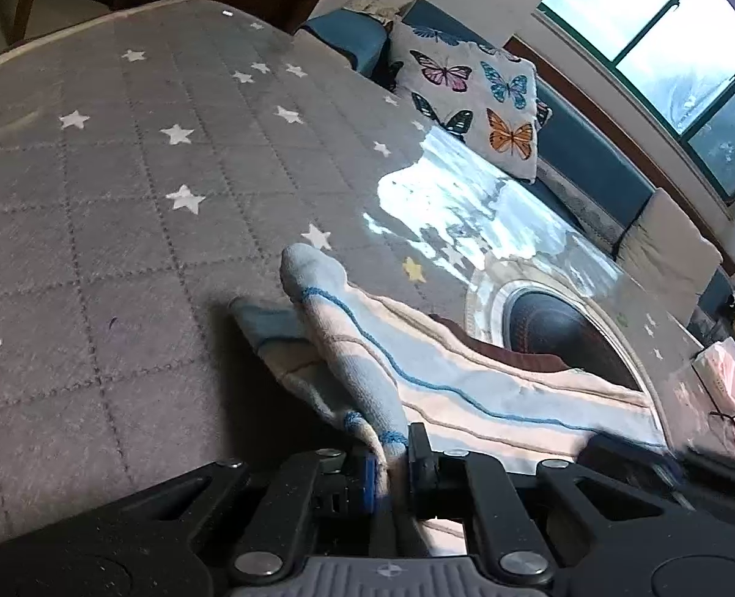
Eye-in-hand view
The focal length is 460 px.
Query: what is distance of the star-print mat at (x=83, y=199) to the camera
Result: 21.4 centimetres
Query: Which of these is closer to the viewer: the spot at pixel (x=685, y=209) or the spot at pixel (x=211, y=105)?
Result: The spot at pixel (x=211, y=105)
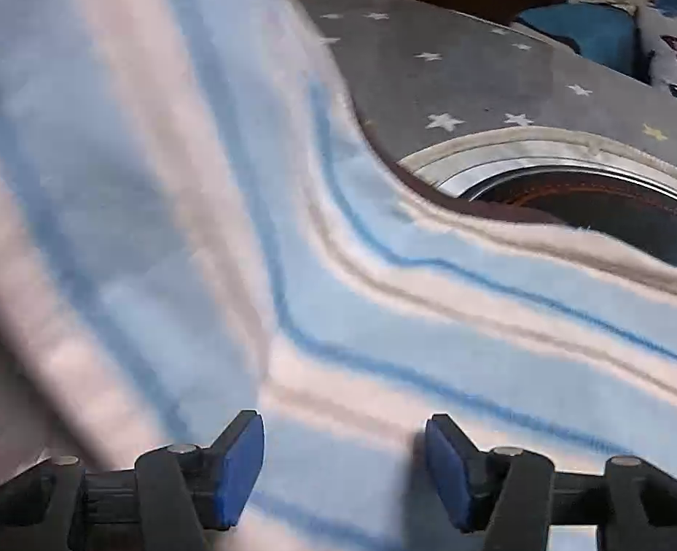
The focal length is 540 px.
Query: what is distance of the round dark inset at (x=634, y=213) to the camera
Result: 29.4 centimetres
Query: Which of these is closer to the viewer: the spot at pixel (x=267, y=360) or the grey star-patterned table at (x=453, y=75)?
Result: The spot at pixel (x=267, y=360)
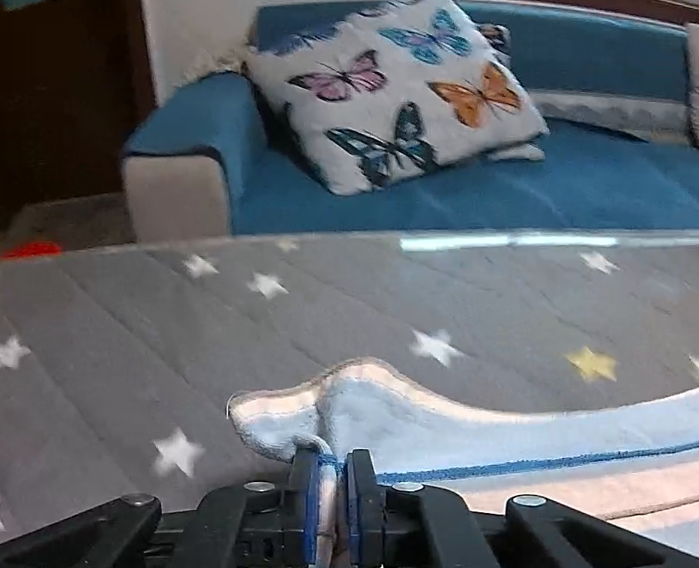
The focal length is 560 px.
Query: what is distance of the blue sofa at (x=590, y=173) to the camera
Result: 131.4 centimetres
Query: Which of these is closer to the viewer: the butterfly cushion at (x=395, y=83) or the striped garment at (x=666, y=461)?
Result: The striped garment
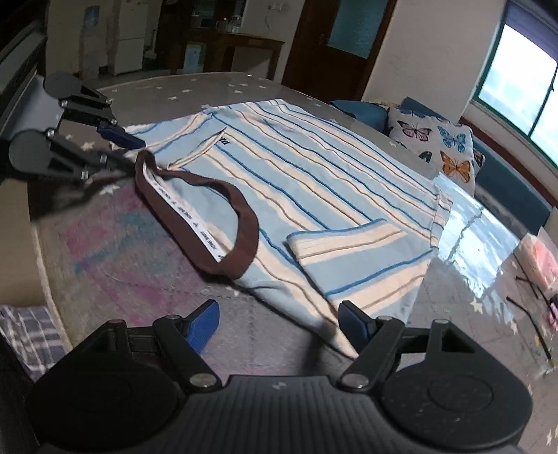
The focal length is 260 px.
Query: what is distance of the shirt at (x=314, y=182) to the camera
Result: 31.6 centimetres
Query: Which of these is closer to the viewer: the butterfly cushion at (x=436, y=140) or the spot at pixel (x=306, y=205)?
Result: The spot at pixel (x=306, y=205)
